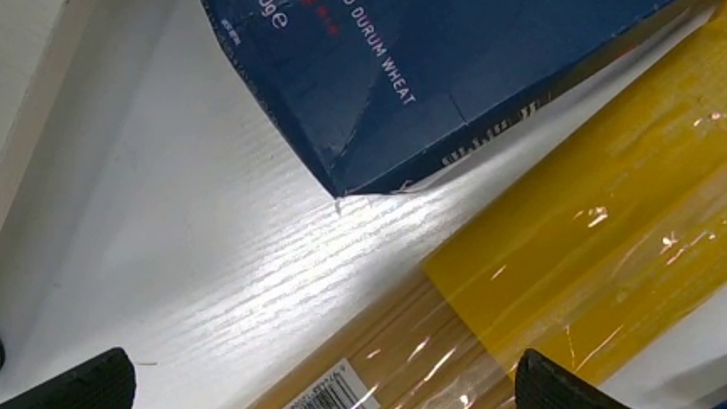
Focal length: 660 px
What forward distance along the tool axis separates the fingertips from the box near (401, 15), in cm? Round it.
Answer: Roughly 11 centimeters ahead of the tips.
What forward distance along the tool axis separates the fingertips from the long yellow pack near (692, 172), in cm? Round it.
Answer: Roughly 9 centimeters ahead of the tips.
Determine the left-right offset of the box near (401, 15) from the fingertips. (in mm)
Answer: Probably 22 millimeters right.
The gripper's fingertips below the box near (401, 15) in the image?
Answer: Yes.
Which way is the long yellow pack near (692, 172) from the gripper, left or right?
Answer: My answer: right.
